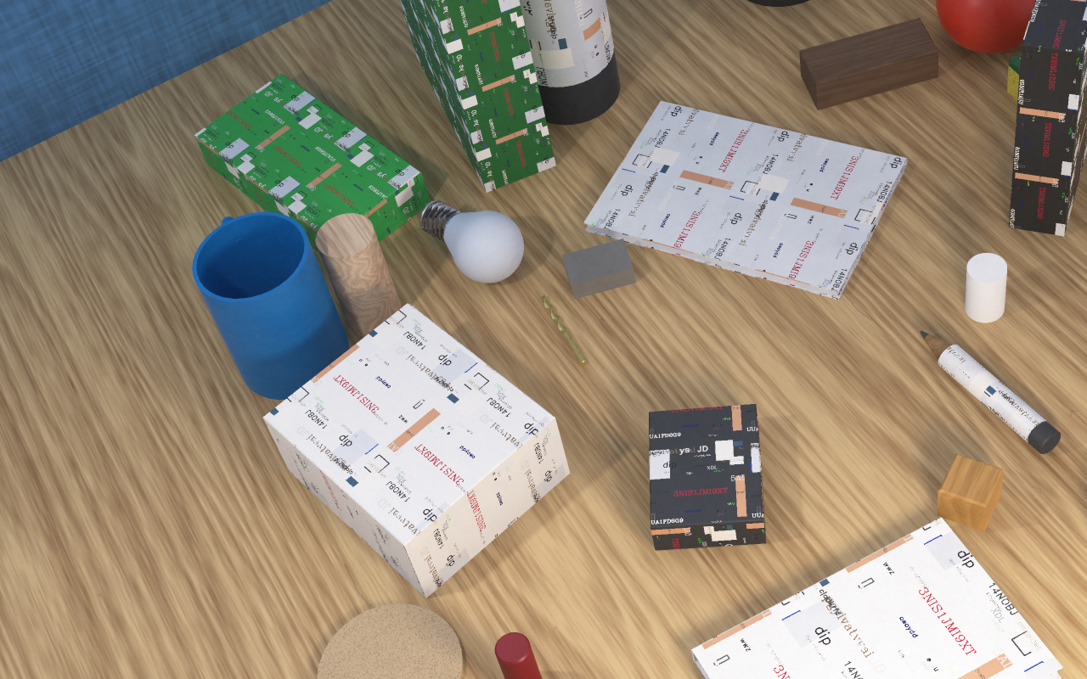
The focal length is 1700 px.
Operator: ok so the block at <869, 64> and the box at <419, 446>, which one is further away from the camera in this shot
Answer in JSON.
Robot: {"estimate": "block"}
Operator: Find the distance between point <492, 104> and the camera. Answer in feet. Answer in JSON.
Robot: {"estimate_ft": 4.0}
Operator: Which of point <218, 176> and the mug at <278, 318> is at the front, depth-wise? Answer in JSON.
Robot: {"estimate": "mug at <278, 318>"}
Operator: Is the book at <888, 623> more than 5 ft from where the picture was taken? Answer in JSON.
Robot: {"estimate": false}
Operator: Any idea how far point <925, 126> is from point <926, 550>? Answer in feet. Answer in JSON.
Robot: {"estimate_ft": 1.2}
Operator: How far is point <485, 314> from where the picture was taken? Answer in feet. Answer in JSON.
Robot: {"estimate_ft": 4.0}
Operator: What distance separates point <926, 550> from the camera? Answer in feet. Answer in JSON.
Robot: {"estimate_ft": 3.3}
